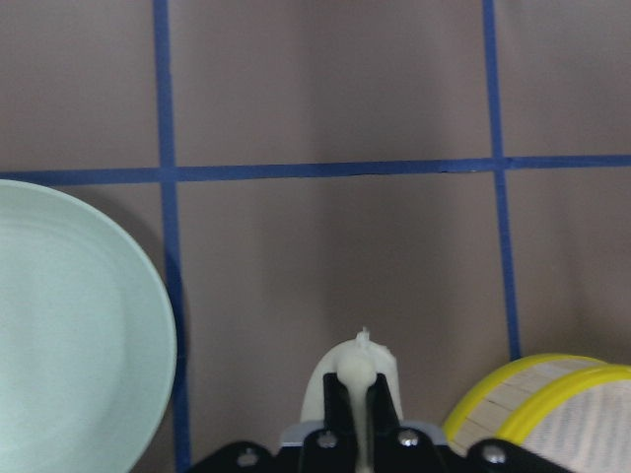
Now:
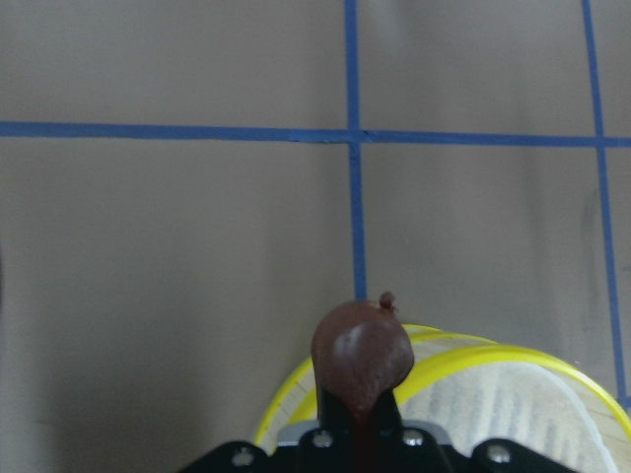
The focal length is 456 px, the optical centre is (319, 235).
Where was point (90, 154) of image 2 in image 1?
[262, 195]
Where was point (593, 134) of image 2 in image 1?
out of view
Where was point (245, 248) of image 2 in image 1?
[404, 280]
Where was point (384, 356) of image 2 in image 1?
moved
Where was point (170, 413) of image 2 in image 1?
hidden
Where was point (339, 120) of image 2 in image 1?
[484, 149]
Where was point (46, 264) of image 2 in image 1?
[229, 303]
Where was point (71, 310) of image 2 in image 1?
[253, 347]
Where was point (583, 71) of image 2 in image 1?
out of view
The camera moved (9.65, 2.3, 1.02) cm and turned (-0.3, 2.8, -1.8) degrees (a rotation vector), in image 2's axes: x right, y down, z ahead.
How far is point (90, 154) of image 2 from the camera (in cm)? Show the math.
Match in image 1: (262, 195)
Lens distortion: small
Without the rotation = (262, 195) rotated by (0.3, -2.8, 1.8) degrees = (241, 190)
Parallax in x = 241 - 90 = 151 px
Pixels from centre = 241 - 319 = -78 px
Depth = (focal length * move right - pixels from centre * move ahead) / parallax = (456 * 9.65 - (-78) * 1.02) / 151 = (4400.4 - (-79.56)) / 151 = 4479.96 / 151 = 29.7 cm
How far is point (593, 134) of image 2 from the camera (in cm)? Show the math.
Match in image 1: out of view, so can't triangulate
Estimated depth ≈ 41.7 cm
